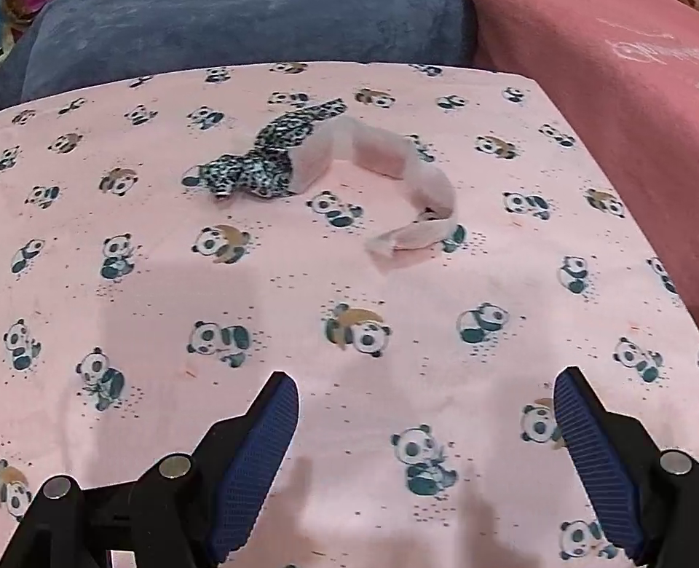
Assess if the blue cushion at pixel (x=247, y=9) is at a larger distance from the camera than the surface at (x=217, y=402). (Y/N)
Y

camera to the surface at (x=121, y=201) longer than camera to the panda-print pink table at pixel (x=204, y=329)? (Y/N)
Y

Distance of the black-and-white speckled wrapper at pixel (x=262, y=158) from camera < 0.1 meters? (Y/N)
N

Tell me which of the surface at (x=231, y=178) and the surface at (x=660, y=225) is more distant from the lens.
surface at (x=660, y=225)

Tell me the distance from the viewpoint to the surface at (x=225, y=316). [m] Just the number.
0.244

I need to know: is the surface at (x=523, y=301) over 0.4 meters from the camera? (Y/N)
N

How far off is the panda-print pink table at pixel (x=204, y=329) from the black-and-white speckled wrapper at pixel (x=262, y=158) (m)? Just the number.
0.121

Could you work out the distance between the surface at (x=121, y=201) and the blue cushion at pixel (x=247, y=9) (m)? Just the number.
0.392

